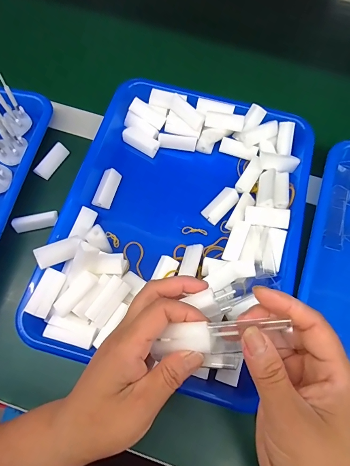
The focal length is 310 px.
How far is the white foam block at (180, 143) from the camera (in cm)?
38.0
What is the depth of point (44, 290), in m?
0.292
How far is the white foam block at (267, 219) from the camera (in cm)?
33.0
